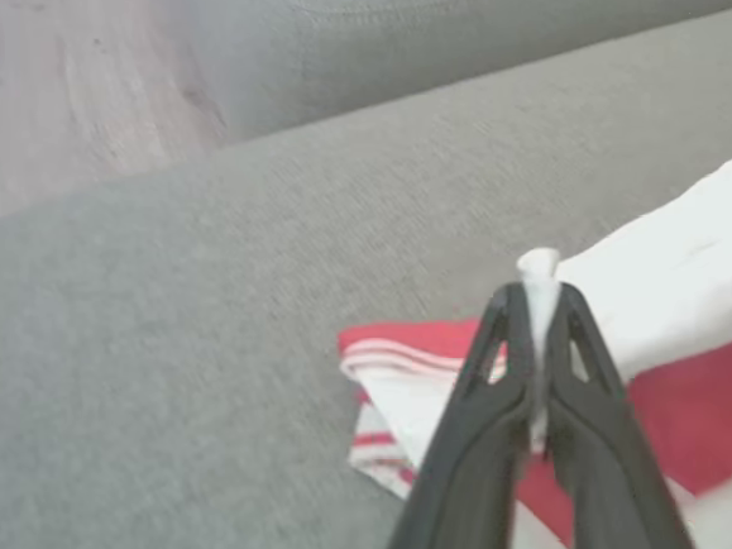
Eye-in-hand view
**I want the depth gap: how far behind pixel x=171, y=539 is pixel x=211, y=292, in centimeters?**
5.9

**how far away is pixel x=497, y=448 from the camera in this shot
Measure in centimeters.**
7.2

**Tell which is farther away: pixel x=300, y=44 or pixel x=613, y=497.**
pixel x=300, y=44

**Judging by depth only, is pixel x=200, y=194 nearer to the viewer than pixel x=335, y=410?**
No.

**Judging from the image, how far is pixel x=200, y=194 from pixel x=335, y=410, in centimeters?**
13.7

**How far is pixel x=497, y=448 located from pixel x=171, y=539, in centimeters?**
15.1

